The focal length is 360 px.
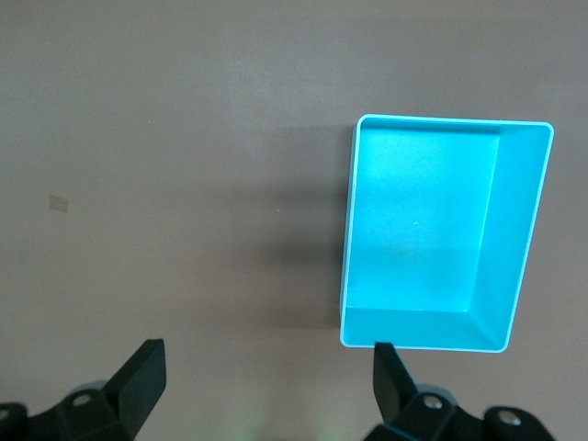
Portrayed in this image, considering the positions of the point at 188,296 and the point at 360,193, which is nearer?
the point at 360,193

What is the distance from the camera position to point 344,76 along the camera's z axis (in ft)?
1.681

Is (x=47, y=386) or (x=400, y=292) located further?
(x=47, y=386)

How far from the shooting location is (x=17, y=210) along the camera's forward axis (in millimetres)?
568

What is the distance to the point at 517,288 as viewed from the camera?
477mm

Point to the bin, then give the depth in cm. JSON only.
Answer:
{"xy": [514, 230], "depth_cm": 48.7}

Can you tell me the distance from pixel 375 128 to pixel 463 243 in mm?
234

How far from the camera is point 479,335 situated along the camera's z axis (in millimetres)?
534

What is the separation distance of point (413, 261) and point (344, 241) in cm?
11.9

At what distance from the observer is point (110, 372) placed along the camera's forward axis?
2.095 ft

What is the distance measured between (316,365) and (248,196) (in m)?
0.322

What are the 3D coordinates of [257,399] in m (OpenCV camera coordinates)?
(-0.071, 0.325, 0.647)

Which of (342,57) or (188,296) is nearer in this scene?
(342,57)

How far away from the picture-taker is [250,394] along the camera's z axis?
2.115 feet

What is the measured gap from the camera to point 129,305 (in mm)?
605

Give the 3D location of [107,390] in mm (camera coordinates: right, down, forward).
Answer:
(-61, 54, 113)

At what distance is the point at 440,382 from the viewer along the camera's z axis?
63.3cm

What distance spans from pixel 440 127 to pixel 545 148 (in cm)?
12.9
